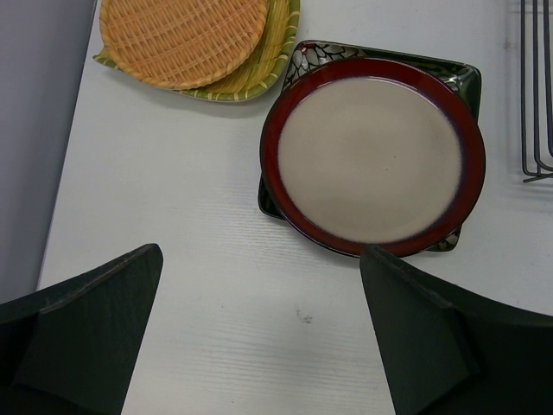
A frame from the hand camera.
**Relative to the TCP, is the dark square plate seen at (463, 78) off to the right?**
Yes

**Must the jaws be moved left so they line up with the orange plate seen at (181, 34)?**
Yes

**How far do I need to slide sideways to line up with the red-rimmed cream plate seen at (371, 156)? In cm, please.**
Right 9.9 centimeters

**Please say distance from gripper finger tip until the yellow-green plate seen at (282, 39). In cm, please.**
28.1 centimeters

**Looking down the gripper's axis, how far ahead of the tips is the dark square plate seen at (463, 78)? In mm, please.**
227 millimeters

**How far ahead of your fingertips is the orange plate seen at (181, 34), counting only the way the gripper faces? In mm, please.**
293 millimeters

